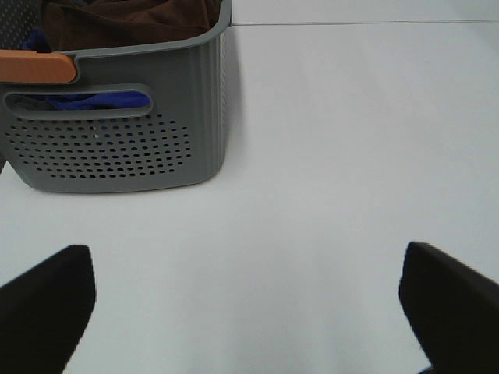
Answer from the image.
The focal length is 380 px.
1. Estimate how far the grey perforated basket seen at (117, 148) sits to the left or right of the gripper tips.
a: 124 millimetres right
b: 124 millimetres left
b
2. What forward advance puts the fingertips level with the grey perforated basket seen at (117, 148)?
a: 128 millimetres
b: 260 millimetres
b
